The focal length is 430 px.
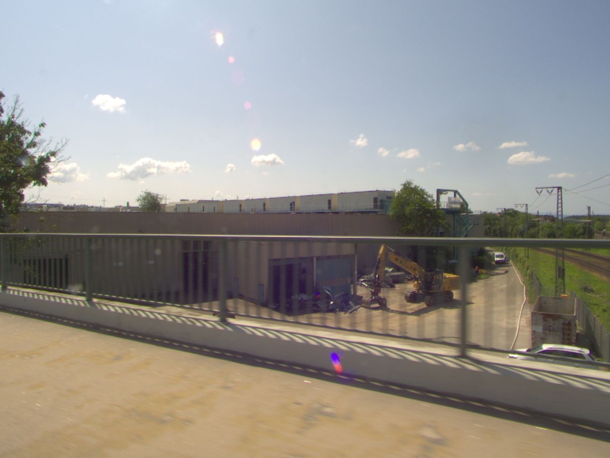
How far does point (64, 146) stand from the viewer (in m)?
19.2

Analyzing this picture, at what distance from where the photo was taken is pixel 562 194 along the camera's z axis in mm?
49250

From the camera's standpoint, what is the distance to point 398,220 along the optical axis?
7164 cm

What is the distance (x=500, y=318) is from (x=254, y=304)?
23.1m

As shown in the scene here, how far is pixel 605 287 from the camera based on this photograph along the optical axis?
60336 mm

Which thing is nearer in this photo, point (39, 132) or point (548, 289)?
point (39, 132)

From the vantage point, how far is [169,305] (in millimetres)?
41756

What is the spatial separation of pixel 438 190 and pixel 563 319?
48244 millimetres

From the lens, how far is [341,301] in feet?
141

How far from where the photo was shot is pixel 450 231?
6852cm

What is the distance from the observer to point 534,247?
3092 mm

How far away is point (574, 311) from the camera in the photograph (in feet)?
111

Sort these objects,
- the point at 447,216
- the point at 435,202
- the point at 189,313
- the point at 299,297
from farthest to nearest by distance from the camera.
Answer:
the point at 447,216 > the point at 435,202 > the point at 299,297 > the point at 189,313

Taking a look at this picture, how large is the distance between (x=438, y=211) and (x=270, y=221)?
28.9 metres

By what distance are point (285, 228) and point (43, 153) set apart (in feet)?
133

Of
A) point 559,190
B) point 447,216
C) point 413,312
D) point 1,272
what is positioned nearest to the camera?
point 1,272

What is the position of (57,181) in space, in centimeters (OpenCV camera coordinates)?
(-1117, -206, 1893)

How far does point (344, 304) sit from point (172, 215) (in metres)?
22.0

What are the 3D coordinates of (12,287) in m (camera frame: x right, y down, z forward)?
(-4.92, 0.95, 7.03)

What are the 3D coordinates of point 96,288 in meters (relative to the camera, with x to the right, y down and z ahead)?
(-2.84, 0.77, 5.72)

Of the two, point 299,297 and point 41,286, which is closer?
point 41,286

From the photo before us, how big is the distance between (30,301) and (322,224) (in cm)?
5614

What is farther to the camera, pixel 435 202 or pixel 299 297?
pixel 435 202
